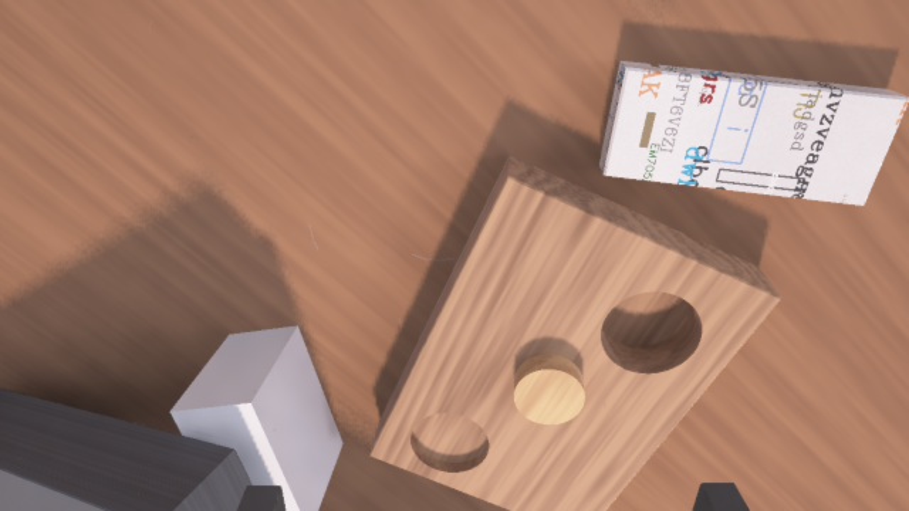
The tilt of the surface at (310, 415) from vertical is 0°.
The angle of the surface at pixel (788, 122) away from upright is 90°.
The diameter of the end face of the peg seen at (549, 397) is 2.4 centimeters.
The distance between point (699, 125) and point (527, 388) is 10.0 centimeters.
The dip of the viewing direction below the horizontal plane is 63°.
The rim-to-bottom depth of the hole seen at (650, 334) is 1.7 centimeters.
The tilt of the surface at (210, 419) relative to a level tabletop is 0°.
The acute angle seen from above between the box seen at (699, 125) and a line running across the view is 5°.
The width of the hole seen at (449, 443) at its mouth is 3.1 centimeters.
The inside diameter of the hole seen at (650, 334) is 3.3 centimeters.
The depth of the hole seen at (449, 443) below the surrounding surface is 0.5 centimeters.
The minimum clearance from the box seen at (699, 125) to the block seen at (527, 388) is 1.0 centimeters.
